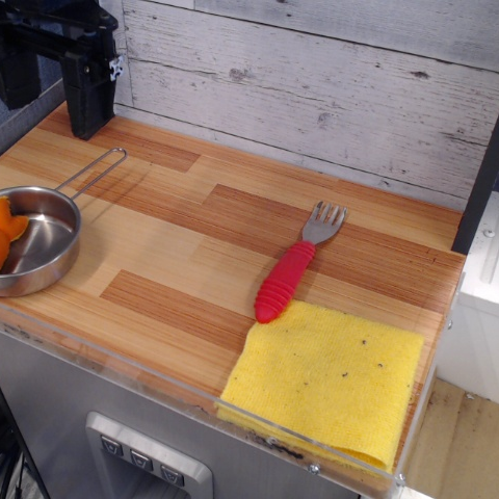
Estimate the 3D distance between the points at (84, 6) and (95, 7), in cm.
0.6
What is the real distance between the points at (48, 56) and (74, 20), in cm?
3.7
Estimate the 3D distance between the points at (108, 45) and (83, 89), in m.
0.026
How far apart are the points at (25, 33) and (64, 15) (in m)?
0.039
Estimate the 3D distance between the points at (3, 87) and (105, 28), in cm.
9.2
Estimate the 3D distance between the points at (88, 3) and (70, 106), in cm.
5.3
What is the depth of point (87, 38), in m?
0.317
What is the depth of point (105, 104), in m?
0.353
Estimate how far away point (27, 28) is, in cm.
34.5
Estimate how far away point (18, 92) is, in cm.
37.3
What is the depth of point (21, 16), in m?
0.319
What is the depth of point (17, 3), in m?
0.319
